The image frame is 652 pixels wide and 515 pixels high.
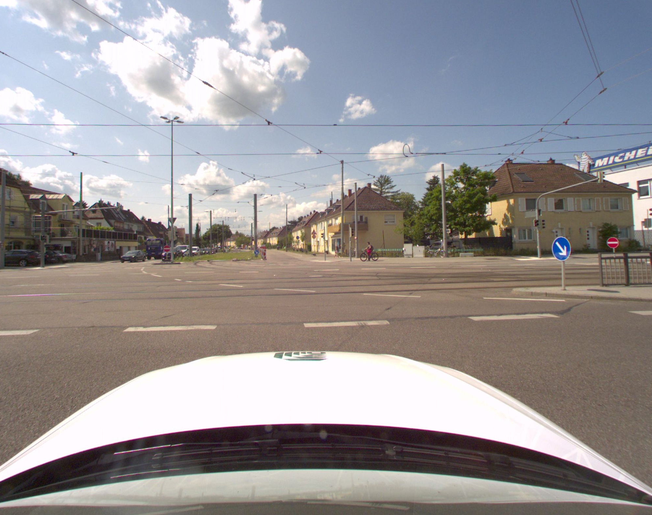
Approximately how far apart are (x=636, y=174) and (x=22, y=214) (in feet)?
248

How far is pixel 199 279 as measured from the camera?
13449 mm

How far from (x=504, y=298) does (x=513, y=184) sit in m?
30.0

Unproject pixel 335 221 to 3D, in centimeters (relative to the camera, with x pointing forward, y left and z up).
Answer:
(5052, -124, 580)

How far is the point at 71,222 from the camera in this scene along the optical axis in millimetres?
43270

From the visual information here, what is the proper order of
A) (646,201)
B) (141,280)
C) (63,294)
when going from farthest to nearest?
1. (646,201)
2. (141,280)
3. (63,294)

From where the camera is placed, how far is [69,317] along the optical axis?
6.10 metres

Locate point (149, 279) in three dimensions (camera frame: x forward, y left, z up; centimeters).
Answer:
(1360, 793, -96)

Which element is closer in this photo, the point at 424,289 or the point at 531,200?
the point at 424,289

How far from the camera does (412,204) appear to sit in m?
81.4

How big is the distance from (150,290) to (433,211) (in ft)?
95.6

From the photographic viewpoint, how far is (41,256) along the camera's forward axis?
2795cm

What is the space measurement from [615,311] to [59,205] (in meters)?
54.3

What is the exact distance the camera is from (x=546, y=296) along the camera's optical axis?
809 cm

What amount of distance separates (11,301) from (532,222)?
3807 cm

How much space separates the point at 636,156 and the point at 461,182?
26552 mm

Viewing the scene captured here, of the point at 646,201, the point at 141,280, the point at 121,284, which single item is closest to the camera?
the point at 121,284

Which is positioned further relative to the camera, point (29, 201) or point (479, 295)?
point (29, 201)

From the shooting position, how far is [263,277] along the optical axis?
14056 millimetres

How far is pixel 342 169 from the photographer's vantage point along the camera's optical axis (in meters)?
39.9

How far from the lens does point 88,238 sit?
39.4 m

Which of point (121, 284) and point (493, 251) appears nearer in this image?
point (121, 284)

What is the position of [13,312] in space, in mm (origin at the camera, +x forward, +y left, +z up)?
(6695, 7144, -1253)
